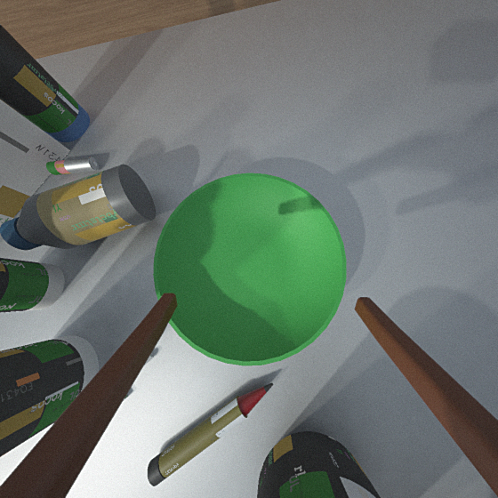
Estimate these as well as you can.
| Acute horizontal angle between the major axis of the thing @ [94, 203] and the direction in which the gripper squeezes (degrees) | 20° |
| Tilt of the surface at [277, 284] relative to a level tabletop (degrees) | 0° |
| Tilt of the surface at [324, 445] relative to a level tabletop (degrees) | 86° |
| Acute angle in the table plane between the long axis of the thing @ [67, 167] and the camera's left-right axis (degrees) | 4° |
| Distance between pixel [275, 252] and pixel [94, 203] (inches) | 6.3 in |
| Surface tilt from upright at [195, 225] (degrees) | 49° |
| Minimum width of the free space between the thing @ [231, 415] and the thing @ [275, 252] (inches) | 1.2 in |
